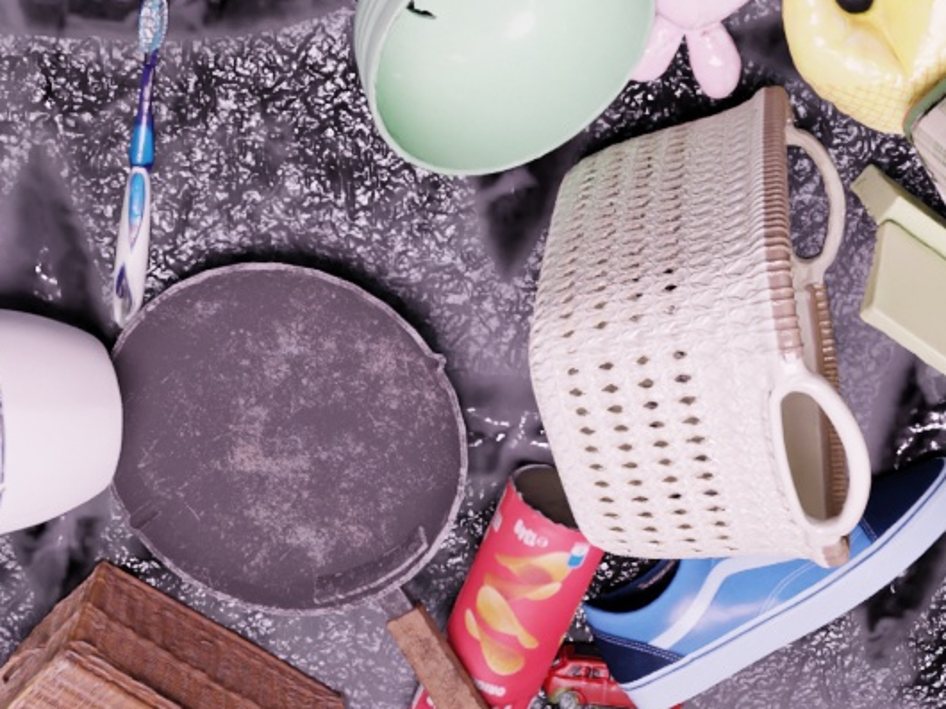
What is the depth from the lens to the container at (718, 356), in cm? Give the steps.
Opposite edges: (763, 88), (763, 556)
Actual size across the view ≈ 23.1 cm
Size in pixels = 556 - 88 = 468 px
Focal length ≈ 1640 px
Depth = focal length * actual size / size in pixels = 1640 * 23.1 / 468 = 80.9 cm
